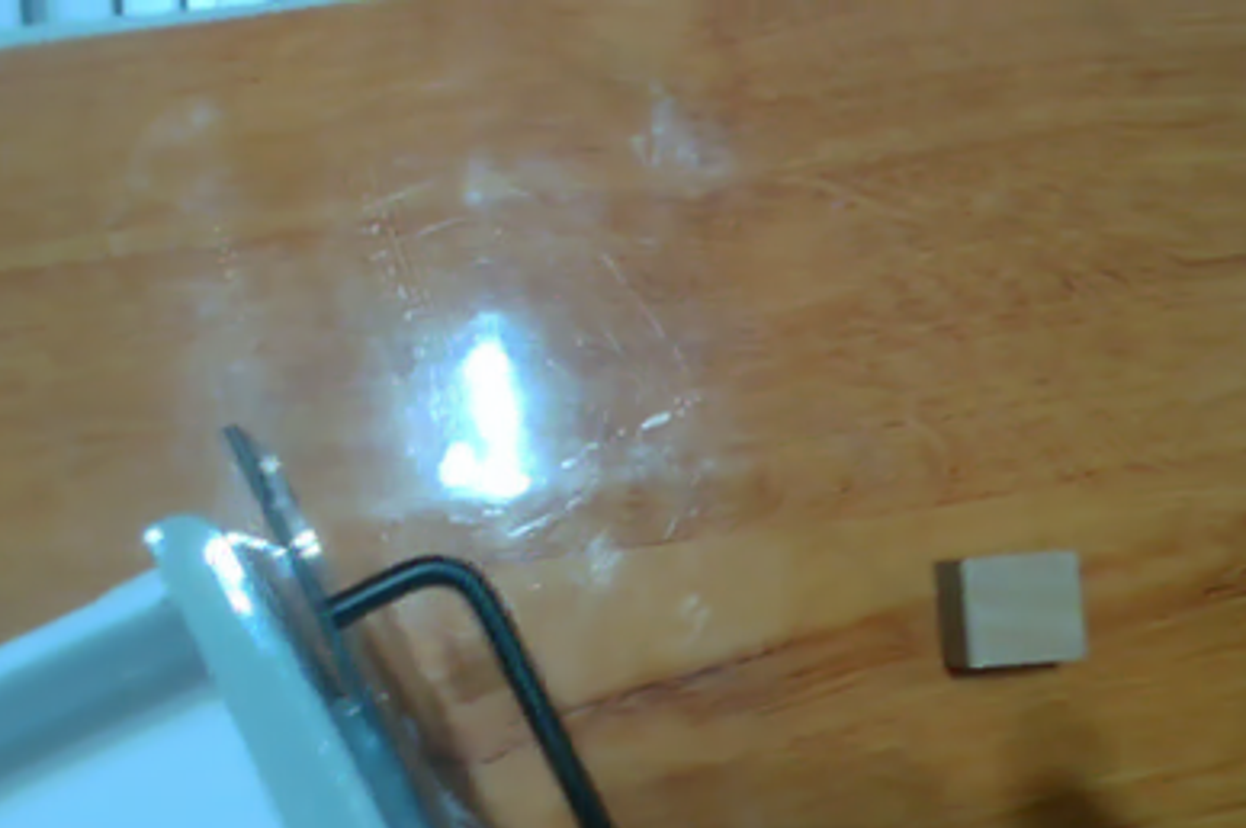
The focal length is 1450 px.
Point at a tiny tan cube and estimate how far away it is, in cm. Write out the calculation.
Position in the image: (1016, 592)
Endpoints: (940, 618), (1081, 604)
Size in the image = √((1081 - 940)² + (618 - 604)²) = 142 px
Real size ≈ 3.6 cm
Distance from the camera = focal length · real size / size in the image = 1450 · 3.6 / 142 = 36.8 cm
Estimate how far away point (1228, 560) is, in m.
0.42
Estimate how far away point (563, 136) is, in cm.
41.8
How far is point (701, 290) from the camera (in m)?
0.42
